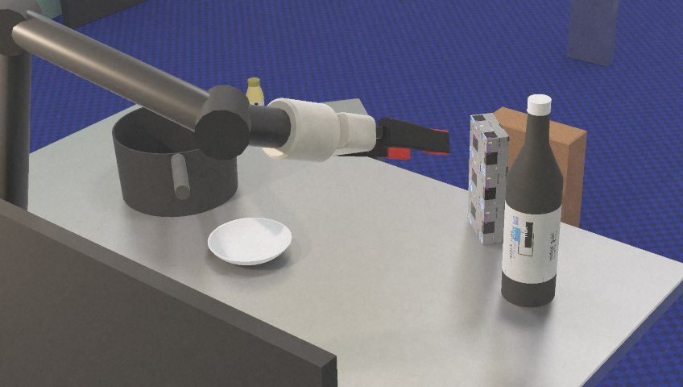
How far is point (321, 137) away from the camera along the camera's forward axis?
3.777 ft

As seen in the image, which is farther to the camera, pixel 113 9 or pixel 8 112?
pixel 113 9

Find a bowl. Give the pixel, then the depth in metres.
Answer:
[250,240], 1.781 metres

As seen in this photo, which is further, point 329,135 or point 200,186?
point 200,186

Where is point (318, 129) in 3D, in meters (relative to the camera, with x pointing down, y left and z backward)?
(-0.064, 0.023, -1.147)

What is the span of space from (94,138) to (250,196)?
0.38 m

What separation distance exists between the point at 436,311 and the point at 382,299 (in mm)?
80

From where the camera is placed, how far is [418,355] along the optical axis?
60.00 inches

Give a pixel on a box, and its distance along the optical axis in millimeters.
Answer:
(487, 177), 1700 millimeters

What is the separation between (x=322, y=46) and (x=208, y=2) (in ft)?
2.45

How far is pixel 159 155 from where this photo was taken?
1802mm

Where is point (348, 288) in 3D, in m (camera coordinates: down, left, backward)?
(0.136, -0.010, -1.666)

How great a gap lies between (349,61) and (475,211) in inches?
107.96

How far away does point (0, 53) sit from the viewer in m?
1.21

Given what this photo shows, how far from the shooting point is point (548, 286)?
1603mm

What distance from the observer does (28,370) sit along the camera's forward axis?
1.28m

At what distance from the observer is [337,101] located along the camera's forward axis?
3076 millimetres

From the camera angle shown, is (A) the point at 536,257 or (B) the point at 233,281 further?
(B) the point at 233,281

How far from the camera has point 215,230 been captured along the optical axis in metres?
1.77
